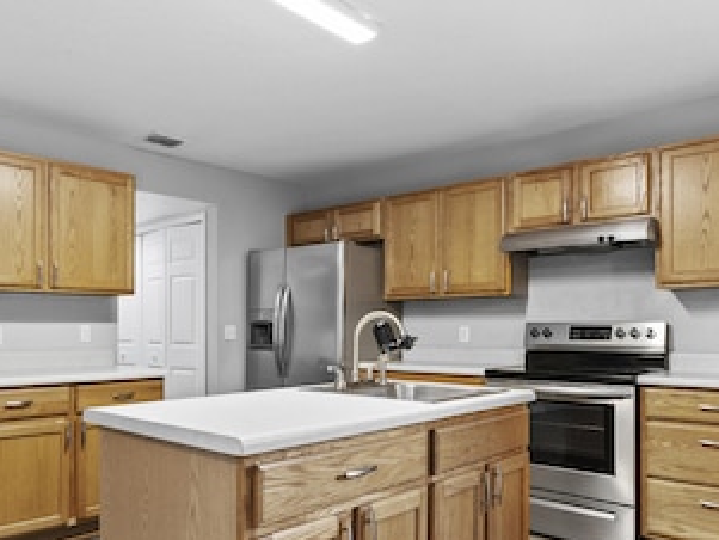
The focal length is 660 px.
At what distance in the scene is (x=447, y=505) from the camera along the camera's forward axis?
2.18 meters

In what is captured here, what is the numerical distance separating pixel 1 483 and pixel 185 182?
2.69 metres

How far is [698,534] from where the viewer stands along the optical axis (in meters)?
3.55

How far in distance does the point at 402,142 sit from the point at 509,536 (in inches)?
119

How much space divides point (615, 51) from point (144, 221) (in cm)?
381

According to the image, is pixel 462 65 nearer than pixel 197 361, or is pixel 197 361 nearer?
pixel 462 65

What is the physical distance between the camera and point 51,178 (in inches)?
138

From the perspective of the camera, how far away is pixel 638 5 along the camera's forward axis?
308cm

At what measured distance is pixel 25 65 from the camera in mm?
3035

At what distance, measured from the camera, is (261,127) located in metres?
4.33

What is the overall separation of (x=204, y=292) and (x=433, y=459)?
3.36 m

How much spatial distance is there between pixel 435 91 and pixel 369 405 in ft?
7.68

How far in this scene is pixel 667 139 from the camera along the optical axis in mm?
4454

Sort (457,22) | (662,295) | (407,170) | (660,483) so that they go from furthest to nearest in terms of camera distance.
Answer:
(407,170) > (662,295) > (660,483) > (457,22)

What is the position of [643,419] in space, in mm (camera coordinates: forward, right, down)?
(3727, 1373, 773)

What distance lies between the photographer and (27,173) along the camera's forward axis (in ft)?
11.1

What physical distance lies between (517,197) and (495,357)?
112cm

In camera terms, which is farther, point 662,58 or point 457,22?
point 662,58

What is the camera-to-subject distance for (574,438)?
3854 millimetres

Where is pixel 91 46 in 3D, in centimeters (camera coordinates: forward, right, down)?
(291, -123, -103)

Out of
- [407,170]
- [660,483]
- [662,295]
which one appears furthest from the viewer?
[407,170]

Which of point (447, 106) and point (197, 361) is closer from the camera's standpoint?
point (447, 106)

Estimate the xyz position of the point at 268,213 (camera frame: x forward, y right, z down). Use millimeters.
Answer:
(5671, -811, -474)
